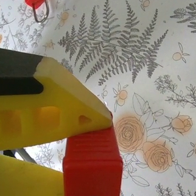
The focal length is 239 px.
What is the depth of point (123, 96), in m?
0.259
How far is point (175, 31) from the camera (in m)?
0.231
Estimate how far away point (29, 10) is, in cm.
37.6
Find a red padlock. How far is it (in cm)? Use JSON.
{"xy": [93, 169], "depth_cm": 7.9}
